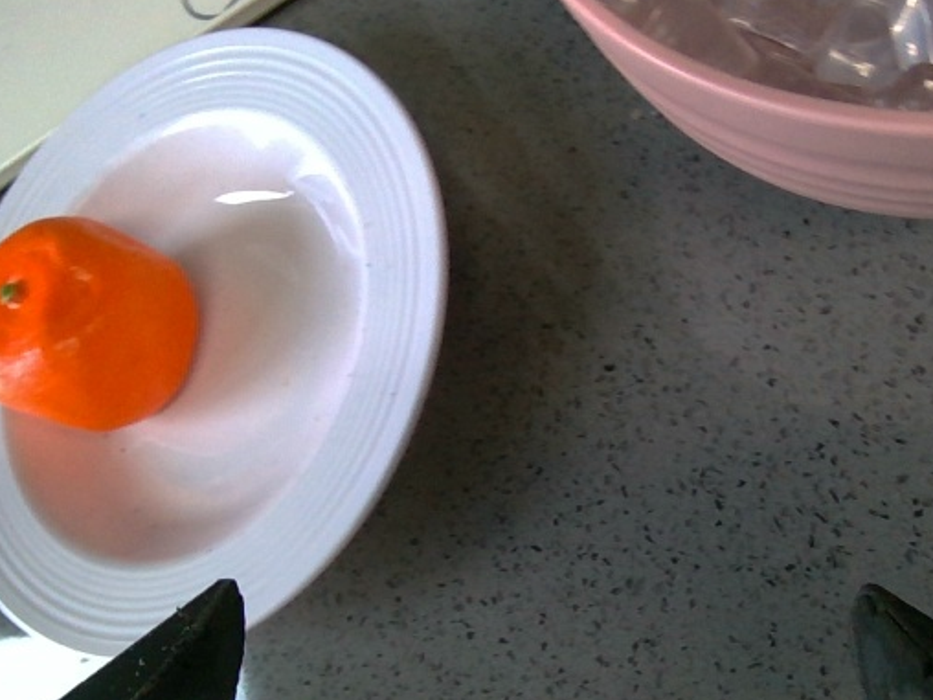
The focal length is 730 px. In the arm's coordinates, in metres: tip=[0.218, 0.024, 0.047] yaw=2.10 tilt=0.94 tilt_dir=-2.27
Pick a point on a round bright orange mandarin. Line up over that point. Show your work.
Round bright orange mandarin: pixel (79, 311)
Spot straight below the gripper: (681, 650)
Gap right in the image ≈ -0.168 m
Gap up in the image ≈ 0.101 m
Image right, in the arm's axes = (cos(yaw), sin(yaw)) = (cos(2.10), sin(2.10)) = (-0.505, 0.863)
Image up, in the arm's axes = (-sin(yaw), cos(yaw)) = (-0.863, -0.505)
Move = gap right * image right + gap up * image up = -0.168 * (-0.505, 0.863) + 0.101 * (-0.863, -0.505) = (-0.002, -0.196) m
Target = tip + move = (0.218, 0.024) + (-0.002, -0.196) = (0.216, -0.172) m
Distance to move = sqrt((-0.002)^2 + (-0.196)^2) = 0.196 m
Already lined up (within 0.02 m)? 0.196 >= 0.02, so no
